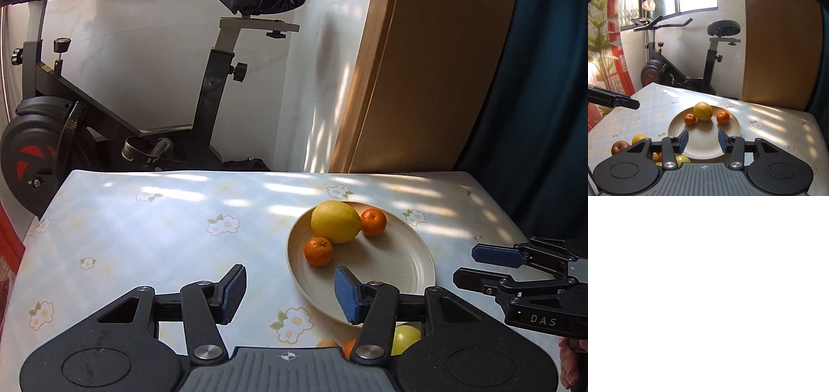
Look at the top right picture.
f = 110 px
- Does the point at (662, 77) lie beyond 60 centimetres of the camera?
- yes
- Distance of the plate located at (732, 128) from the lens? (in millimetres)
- roughly 306 millimetres
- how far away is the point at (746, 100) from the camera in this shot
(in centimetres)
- roughly 45.9 centimetres
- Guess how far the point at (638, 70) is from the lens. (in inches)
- roughly 44.4 inches
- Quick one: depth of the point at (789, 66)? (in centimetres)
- roughly 30.0 centimetres
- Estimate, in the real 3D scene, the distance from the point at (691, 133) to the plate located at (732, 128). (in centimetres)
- roughly 11.6 centimetres
